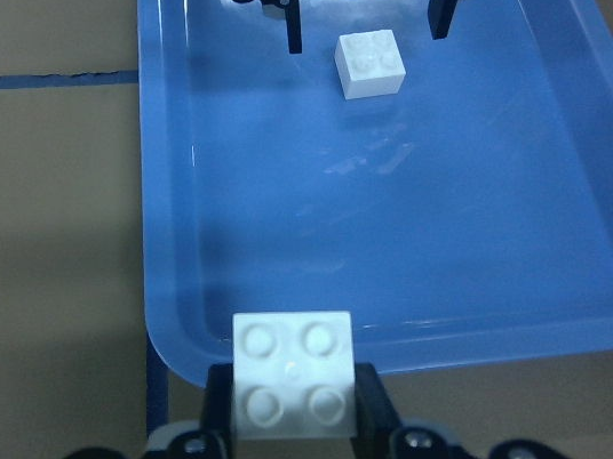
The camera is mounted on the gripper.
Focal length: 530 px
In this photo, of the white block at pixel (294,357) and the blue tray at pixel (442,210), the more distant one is the blue tray.
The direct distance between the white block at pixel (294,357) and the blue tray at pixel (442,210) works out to 7.2 in.
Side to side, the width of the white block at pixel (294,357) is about 1.2 in.
